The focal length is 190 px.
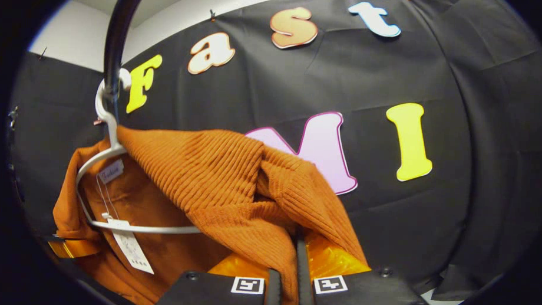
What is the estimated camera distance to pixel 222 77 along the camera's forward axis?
2.217 feet

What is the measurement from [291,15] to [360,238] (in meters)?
1.045

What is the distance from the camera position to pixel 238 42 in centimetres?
67.2

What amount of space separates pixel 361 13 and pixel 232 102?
74.9 centimetres

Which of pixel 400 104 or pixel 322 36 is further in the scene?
pixel 322 36

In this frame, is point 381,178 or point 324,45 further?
point 324,45

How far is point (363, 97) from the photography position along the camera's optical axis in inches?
21.54

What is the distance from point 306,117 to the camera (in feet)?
1.939

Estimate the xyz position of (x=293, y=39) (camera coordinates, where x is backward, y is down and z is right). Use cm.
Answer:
(-61.7, -50.5, 8.2)

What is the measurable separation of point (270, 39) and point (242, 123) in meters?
0.417

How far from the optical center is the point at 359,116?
0.545 meters

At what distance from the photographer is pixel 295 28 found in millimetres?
617

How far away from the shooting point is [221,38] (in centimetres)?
69.0

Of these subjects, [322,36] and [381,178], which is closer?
[381,178]

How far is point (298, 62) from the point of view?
0.610 meters

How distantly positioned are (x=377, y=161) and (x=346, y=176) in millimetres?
116

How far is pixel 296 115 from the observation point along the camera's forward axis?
601mm

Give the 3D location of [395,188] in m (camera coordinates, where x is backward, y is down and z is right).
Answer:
(-0.500, 0.139, 0.394)

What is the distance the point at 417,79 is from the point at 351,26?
0.368 m

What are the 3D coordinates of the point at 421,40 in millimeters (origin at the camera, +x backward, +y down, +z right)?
(-476, -555, 659)

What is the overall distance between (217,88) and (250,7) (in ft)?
1.803
